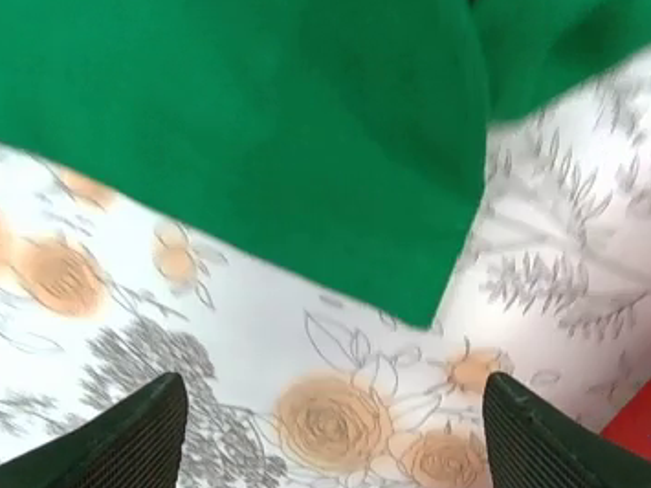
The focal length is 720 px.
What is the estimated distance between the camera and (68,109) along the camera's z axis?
220mm

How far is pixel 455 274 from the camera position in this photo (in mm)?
221

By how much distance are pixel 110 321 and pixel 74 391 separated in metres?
0.04

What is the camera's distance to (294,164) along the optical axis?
215mm

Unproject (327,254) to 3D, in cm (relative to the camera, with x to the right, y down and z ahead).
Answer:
(0.1, 0.3, 22.5)

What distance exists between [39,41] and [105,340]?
0.328ft

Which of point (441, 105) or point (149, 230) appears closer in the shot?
point (441, 105)

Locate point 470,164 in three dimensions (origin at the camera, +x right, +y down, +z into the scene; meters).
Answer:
(0.040, -0.022, 0.202)

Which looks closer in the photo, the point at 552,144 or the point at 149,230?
the point at 552,144

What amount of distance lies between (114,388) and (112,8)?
0.426 feet

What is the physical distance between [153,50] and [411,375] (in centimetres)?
12.8

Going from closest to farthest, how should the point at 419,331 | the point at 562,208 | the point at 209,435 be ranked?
the point at 562,208
the point at 419,331
the point at 209,435

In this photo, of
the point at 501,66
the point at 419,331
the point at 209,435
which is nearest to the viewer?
the point at 501,66

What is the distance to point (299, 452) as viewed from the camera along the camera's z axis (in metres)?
0.26

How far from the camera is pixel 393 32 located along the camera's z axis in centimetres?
19.7

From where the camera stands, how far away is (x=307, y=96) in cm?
20.7

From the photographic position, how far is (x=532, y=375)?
9.04 inches

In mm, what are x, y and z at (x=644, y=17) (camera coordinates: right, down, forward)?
(80, -56, 182)

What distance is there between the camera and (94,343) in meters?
0.25

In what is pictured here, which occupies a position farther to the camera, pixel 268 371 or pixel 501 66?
pixel 268 371

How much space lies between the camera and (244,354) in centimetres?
24.4

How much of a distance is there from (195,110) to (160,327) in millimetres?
76

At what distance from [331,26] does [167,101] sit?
53 mm
